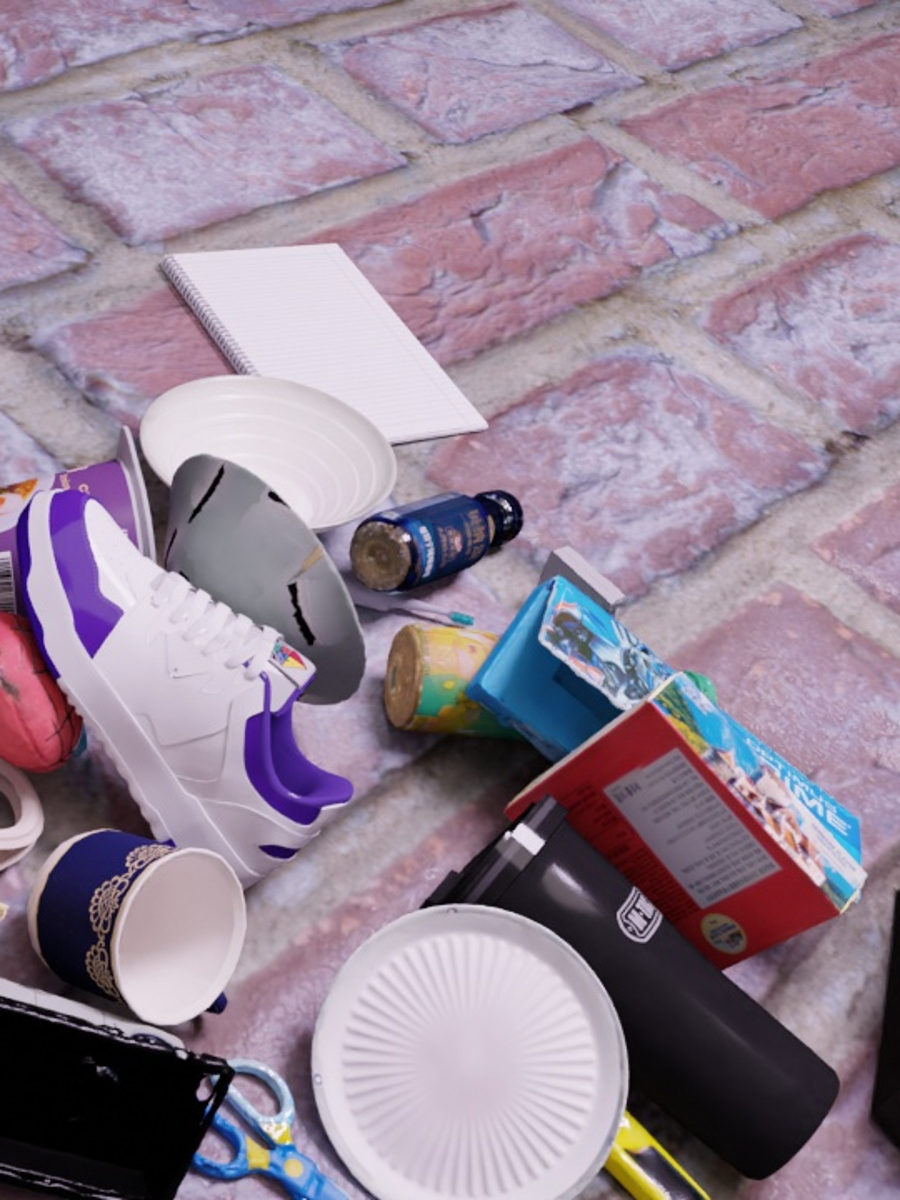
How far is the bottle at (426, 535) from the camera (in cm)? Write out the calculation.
Edge pixels: (351, 565), (523, 513)
Real span ~ 12.3 cm
Span in the image = sqrt((523 - 351)**2 + (565 - 513)**2) = 180 px
Focal length ~ 1530 px
Distance from the camera = focal length * real span / span in the image = 1530 * 12.3 / 180 = 104.5 cm
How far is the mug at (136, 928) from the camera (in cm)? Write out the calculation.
Edge pixels: (26, 920), (247, 920)
Real span ~ 11.3 cm
Span in the image = 247 - 26 = 221 px
Distance from the camera = focal length * real span / span in the image = 1530 * 11.3 / 221 = 78.2 cm
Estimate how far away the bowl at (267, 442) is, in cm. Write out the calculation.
Edge pixels: (146, 410), (394, 488)
Real span ~ 17.9 cm
Span in the image = sqrt((394 - 146)**2 + (488 - 410)**2) = 260 px
Distance from the camera = focal length * real span / span in the image = 1530 * 17.9 / 260 = 105.3 cm
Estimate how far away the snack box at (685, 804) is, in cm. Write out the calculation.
Edge pixels: (594, 735), (822, 922)
Real span ~ 16.3 cm
Span in the image = sqrt((822 - 594)**2 + (922 - 735)**2) = 295 px
Distance from the camera = focal length * real span / span in the image = 1530 * 16.3 / 295 = 84.5 cm
